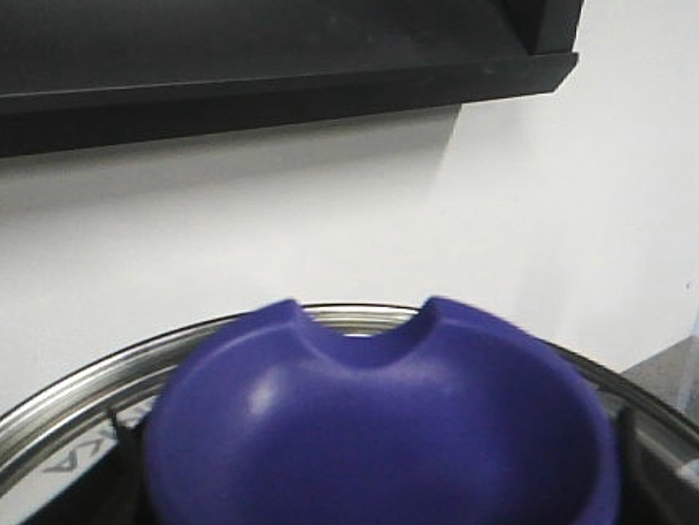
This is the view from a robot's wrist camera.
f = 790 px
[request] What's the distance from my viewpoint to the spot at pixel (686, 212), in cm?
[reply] 72.3 centimeters
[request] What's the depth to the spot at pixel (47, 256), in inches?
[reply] 13.9 inches
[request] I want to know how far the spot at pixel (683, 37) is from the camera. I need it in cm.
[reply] 61.0 centimeters
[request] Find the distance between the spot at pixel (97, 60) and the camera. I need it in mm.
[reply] 283 millimeters
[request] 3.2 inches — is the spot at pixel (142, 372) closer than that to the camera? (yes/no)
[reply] no
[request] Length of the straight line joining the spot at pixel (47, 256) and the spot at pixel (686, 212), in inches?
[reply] 22.7 inches
